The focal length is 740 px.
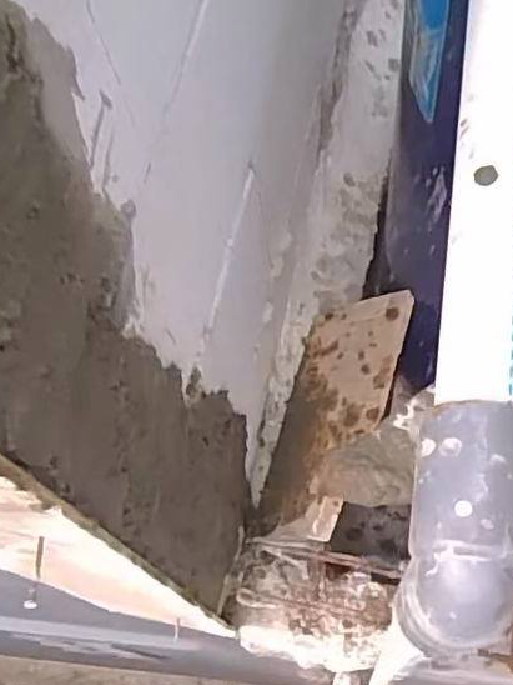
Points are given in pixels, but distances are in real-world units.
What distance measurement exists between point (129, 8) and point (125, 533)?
0.370 metres

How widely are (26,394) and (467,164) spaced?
0.699 feet

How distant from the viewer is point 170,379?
535 mm

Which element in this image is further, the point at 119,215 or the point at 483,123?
the point at 119,215

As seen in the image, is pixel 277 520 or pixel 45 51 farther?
pixel 277 520

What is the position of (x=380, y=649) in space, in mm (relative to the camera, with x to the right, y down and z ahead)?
(150, 374, 855)

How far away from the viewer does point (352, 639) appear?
85.9 centimetres

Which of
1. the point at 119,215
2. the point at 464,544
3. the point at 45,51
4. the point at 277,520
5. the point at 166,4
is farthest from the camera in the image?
the point at 277,520

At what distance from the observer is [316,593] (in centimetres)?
89.1

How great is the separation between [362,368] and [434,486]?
706mm

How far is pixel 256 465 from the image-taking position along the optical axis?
3.045ft

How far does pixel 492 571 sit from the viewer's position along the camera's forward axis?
0.613 feet

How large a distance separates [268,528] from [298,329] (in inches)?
11.30

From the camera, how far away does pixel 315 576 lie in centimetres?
90.0

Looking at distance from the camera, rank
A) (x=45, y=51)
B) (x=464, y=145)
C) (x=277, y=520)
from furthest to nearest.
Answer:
(x=277, y=520), (x=45, y=51), (x=464, y=145)

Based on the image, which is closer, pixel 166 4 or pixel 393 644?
pixel 166 4

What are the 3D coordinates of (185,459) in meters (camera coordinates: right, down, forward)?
(-0.058, 0.098, 0.610)

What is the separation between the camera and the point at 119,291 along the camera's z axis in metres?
0.427

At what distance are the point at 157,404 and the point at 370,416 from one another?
0.395m

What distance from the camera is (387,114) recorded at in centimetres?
123.0

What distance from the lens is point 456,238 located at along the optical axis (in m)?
0.242

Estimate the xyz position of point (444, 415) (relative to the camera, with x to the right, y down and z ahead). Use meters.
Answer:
(0.054, 0.021, 0.207)

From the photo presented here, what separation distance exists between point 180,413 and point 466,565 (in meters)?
0.401
